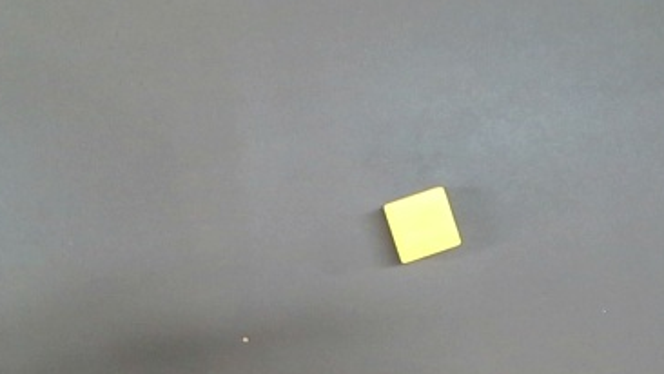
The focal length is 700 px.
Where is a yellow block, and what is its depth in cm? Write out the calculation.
Pixel: (423, 226)
Endpoints: (412, 195), (432, 255)
Span in the image = sqrt((432 - 412)^2 + (255 - 195)^2) = 63 px
Actual span: about 5.0 cm
Depth = focal length * actual span / span in the image = 700 * 5.0 / 63 = 55.6 cm
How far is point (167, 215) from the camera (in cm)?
60.1
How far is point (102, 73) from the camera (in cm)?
58.8
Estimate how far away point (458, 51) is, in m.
0.578
